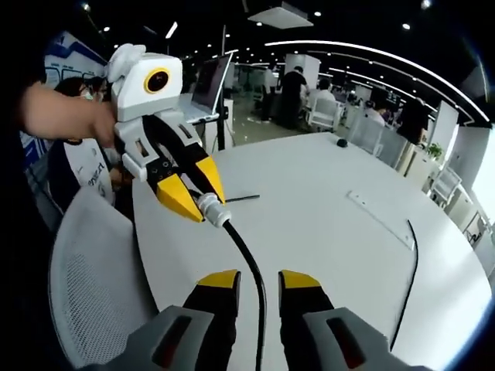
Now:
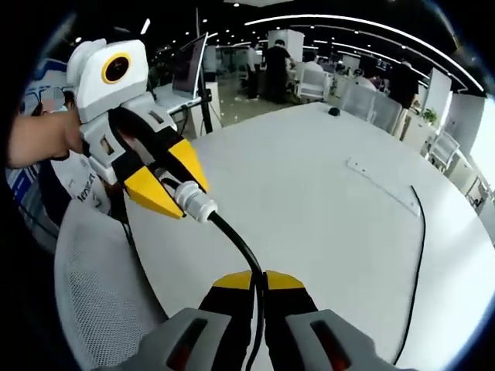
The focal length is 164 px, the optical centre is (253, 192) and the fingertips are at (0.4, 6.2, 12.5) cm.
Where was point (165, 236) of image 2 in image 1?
[167, 233]
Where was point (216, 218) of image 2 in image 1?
[228, 226]
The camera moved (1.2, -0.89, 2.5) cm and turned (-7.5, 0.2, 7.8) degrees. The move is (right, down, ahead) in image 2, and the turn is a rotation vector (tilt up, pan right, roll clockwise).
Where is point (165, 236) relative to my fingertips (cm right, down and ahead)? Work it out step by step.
Same point in image 1: (167, 233)
Lens distortion: too large to triangulate
Depth ≈ 28.4 cm
Right of the camera ≈ -17.5 cm
Down from the camera ≈ 8.7 cm
Offset = (right, down, depth) − fingertips = (-17.5, 8.7, 28.4) − (0.4, 6.2, 12.5) = (-17.9, 2.5, 15.9) cm
Would closing now pinch that exact spot? no
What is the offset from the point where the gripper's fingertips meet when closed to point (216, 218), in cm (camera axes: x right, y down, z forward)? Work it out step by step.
Same point in image 1: (228, 226)
Lens distortion: too large to triangulate
Depth ≈ 10.4 cm
Right of the camera = (x − centre x) × depth ÷ focal length = (216 − 253) × 10.4 ÷ 164 = -2.3 cm
Down from the camera = (y − centre y) × depth ÷ focal length = (218 − 192) × 10.4 ÷ 164 = 1.6 cm
Offset = (right, down, depth) − fingertips = (-2.3, 1.6, 10.4) − (0.4, 6.2, 12.5) = (-2.7, -4.6, -2.1) cm
Would closing now pinch that exact spot? no
